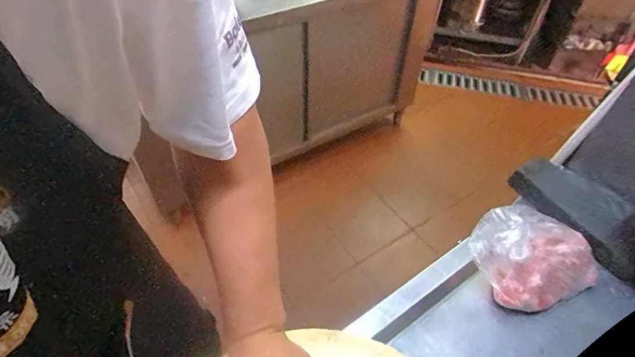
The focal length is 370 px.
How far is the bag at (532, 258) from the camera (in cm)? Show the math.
Endpoints: (499, 206), (552, 306)
True size ≈ 16.3 cm
Size in the image = √((552 - 499)² + (306 - 206)²) = 113 px
Distance from the camera = focal length × true size / size in the image = 370 × 16.3 / 113 = 53.4 cm
